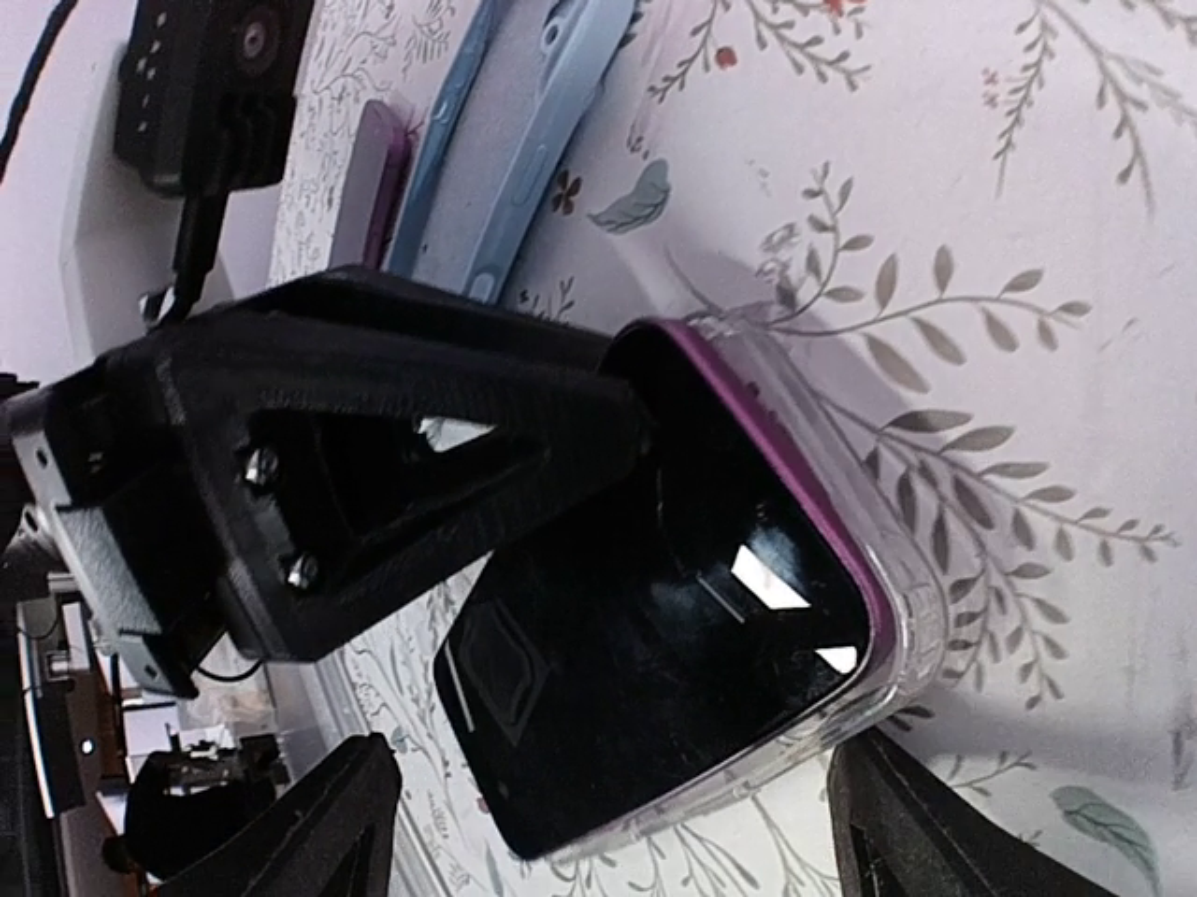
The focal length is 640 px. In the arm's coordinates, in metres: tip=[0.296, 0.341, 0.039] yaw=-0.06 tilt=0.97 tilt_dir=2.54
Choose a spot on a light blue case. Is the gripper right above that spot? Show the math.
Light blue case: pixel (451, 195)
Spot straight below the gripper: (663, 748)
Offset right in the image ~ -0.114 m
Offset up in the image ~ 0.138 m
Image right, in the arm's axes = (cos(yaw), sin(yaw)) = (cos(-0.06), sin(-0.06)) = (0.998, -0.060)
Image up, in the arm's axes = (-sin(yaw), cos(yaw)) = (0.060, 0.998)
Move = offset right * image right + offset up * image up = -0.114 * (0.998, -0.060) + 0.138 * (0.060, 0.998) = (-0.105, 0.145) m
New position = tip + move = (0.296, 0.341) + (-0.105, 0.145) = (0.191, 0.486) m
Length of the move = sqrt((-0.105)**2 + 0.145**2) = 0.179 m
Lined up (within 0.02 m)? 0.179 >= 0.02, so no
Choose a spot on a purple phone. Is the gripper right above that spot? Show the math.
Purple phone: pixel (371, 191)
Spot straight below the gripper: (663, 748)
Offset right in the image ~ -0.187 m
Offset up in the image ~ 0.166 m
Image right, in the arm's axes = (cos(yaw), sin(yaw)) = (cos(-0.06), sin(-0.06)) = (0.998, -0.060)
Image up, in the arm's axes = (-sin(yaw), cos(yaw)) = (0.060, 0.998)
Move = offset right * image right + offset up * image up = -0.187 * (0.998, -0.060) + 0.166 * (0.060, 0.998) = (-0.177, 0.177) m
New position = tip + move = (0.296, 0.341) + (-0.177, 0.177) = (0.119, 0.518) m
Length of the move = sqrt((-0.177)**2 + 0.177**2) = 0.250 m
Lined up (within 0.02 m)? 0.250 >= 0.02, so no
